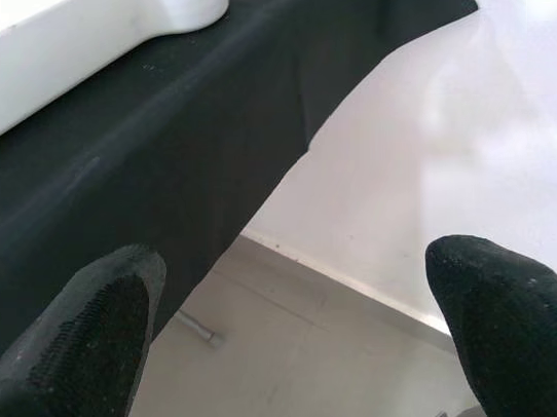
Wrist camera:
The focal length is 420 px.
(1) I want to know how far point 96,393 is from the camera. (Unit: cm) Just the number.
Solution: 6.6
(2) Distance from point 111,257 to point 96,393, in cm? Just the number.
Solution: 3.0
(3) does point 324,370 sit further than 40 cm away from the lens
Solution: Yes.
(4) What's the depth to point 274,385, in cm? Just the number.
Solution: 81.9
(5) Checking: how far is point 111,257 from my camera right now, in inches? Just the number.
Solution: 3.5
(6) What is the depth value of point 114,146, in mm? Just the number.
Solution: 178
